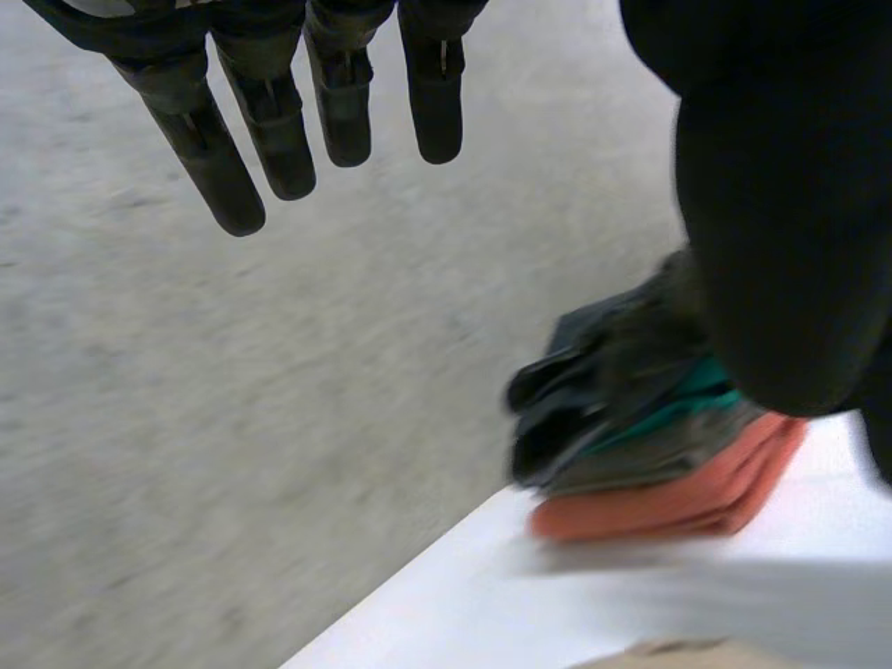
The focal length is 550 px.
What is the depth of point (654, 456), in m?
0.445
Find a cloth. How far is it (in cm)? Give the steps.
Position in the image: (661, 456)
Opposite edges: (648, 434), (667, 481)
Apparent size = sqrt((667 - 648)^2 + (481 - 434)^2) = 51 px
Physical size ≈ 3.9 cm
Depth = focal length * physical size / apparent size = 550 * 3.9 / 51 = 42.1 cm
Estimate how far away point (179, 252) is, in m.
0.681
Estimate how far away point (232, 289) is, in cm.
70.8
